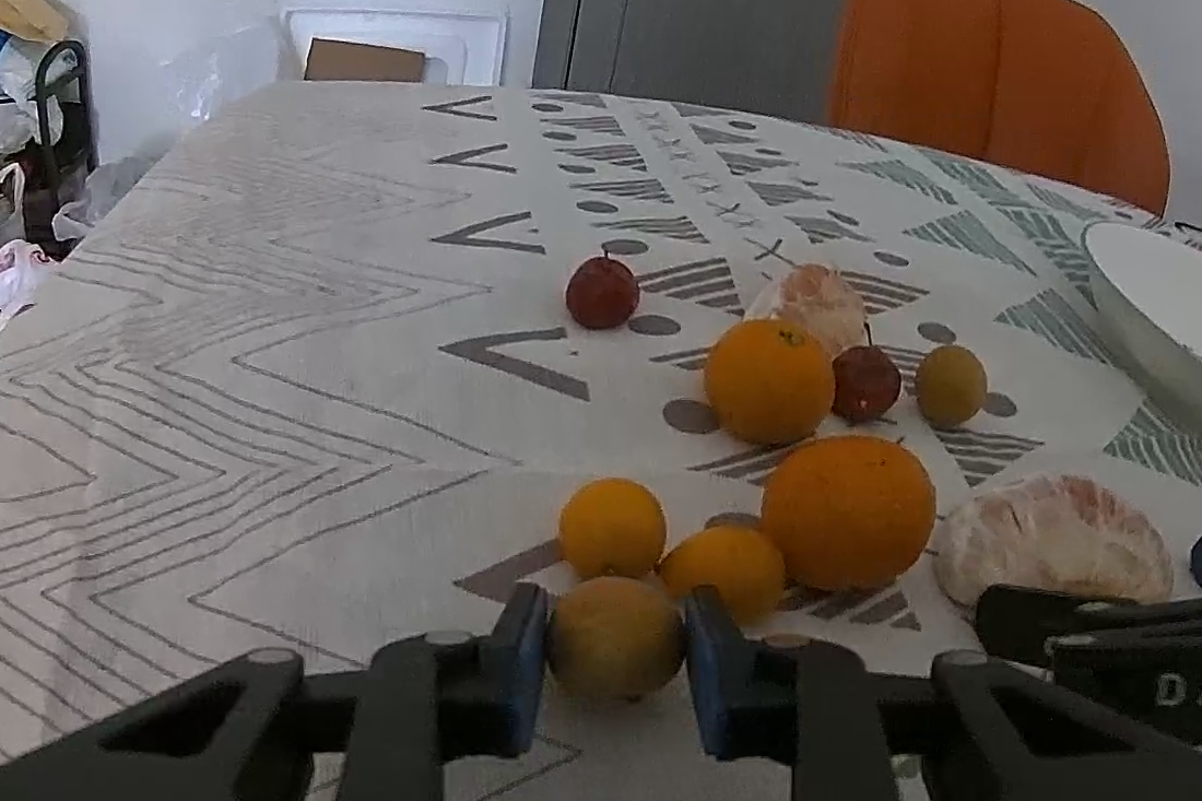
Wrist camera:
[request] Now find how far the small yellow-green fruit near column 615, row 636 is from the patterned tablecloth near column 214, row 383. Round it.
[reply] 15 centimeters
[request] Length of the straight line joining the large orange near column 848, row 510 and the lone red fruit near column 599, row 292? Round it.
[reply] 12 centimeters
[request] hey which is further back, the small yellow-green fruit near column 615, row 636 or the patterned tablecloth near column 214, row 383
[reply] The patterned tablecloth
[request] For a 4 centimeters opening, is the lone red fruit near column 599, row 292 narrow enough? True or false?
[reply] True
